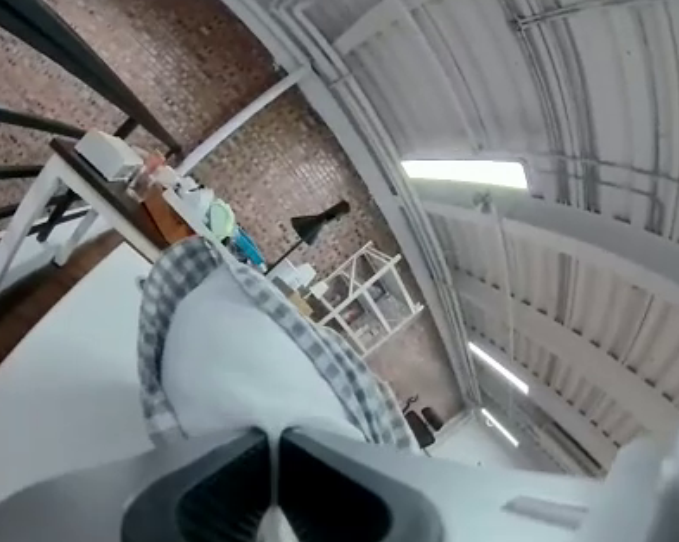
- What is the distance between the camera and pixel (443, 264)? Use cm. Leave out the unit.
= 354.9
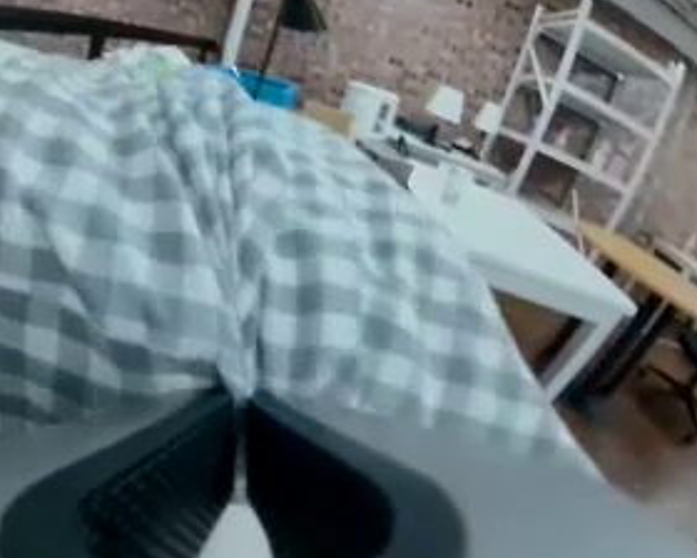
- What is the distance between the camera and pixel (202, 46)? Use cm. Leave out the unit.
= 220.9
